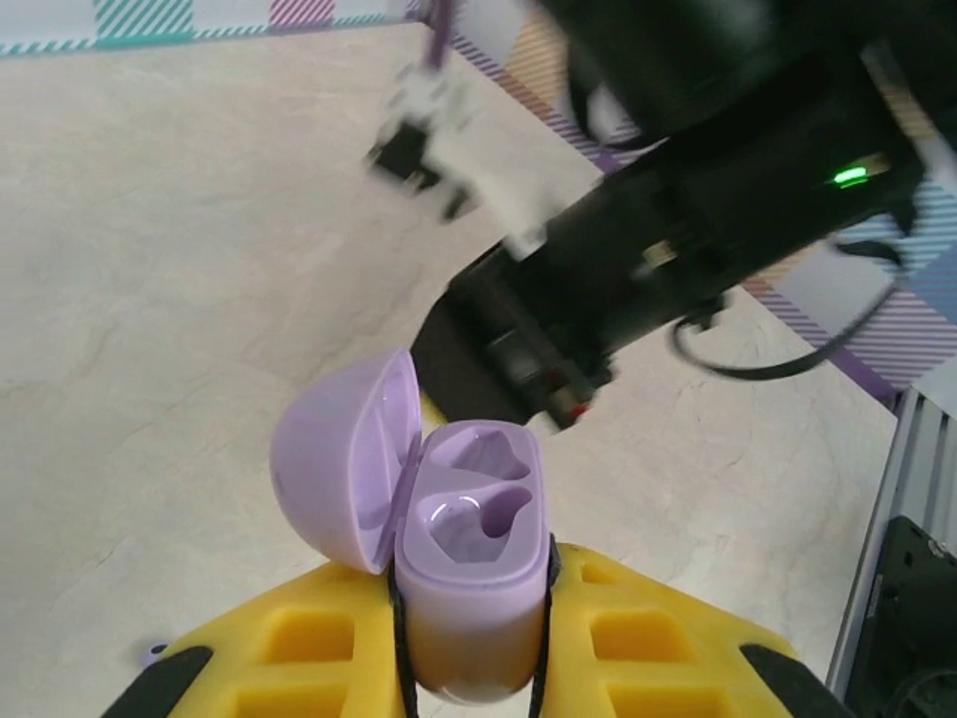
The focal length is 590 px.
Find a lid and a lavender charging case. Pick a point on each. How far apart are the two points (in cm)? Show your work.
Lid: at (347, 440), depth ≈ 6.8 cm
Lavender charging case: at (450, 504), depth ≈ 8.2 cm
Offset in the image plane ≈ 1.6 cm
Depth offset = 8.2 - 6.8 = 1.4 cm
Distance = √(offset in the image plane² + depth offset²) = √(1.6² + 1.4²) = 2.1 cm
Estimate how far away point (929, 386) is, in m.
0.624
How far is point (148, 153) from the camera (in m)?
0.429
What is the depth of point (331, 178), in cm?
48.5
